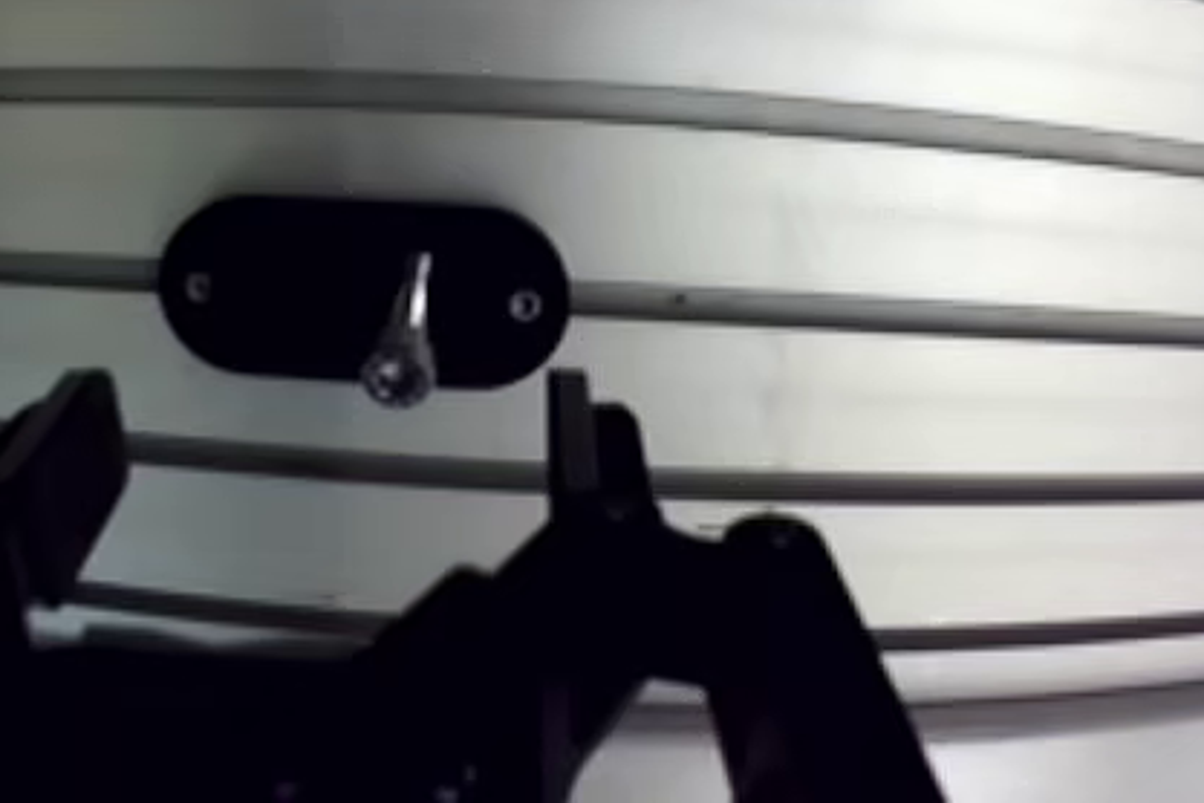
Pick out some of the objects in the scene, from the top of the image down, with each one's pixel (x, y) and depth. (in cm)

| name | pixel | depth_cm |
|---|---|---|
| black oval wall plate | [287, 287] | 26.9 |
| metal hook | [399, 371] | 23.1 |

